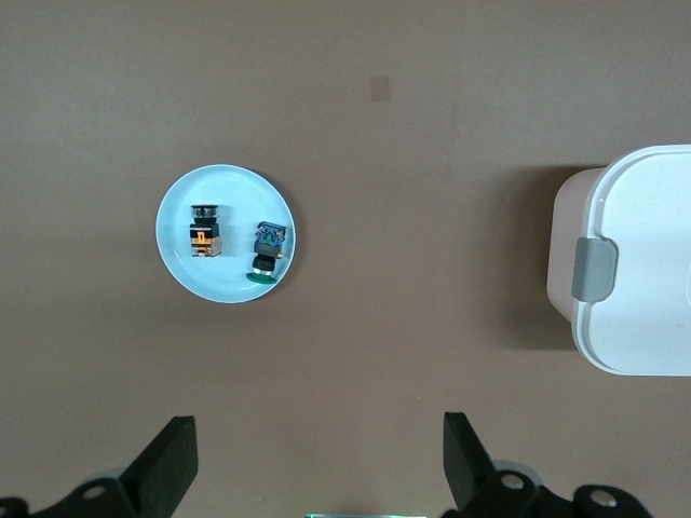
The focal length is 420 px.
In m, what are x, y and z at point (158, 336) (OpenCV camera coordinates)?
(-0.276, 0.105, 0.604)

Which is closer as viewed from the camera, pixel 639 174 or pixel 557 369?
pixel 639 174

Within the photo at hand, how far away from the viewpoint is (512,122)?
0.527m

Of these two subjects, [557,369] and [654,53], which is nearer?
[654,53]

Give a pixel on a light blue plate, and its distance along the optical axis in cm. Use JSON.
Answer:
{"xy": [231, 196], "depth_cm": 55.4}

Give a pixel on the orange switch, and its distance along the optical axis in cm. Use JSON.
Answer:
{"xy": [205, 232], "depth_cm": 53.1}

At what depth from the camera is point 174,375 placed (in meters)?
0.617

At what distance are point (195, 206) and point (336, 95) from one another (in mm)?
226

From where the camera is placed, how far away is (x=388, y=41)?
0.508 metres

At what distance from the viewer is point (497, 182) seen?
544 millimetres

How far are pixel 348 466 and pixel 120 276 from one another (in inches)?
17.37

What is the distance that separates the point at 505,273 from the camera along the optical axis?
0.572 meters

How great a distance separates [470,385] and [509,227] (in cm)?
23.7

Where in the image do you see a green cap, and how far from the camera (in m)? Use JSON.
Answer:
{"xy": [266, 251], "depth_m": 0.541}

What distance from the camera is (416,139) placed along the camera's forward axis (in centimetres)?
53.4

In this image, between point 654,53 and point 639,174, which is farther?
point 654,53

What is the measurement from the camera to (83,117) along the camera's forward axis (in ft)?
1.754

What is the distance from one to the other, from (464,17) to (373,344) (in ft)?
1.435

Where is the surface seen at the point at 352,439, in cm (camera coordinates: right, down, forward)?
(0.6, 26.8, 63.6)

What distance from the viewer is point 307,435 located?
2.086ft

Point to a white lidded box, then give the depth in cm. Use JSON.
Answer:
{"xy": [637, 259], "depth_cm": 41.1}
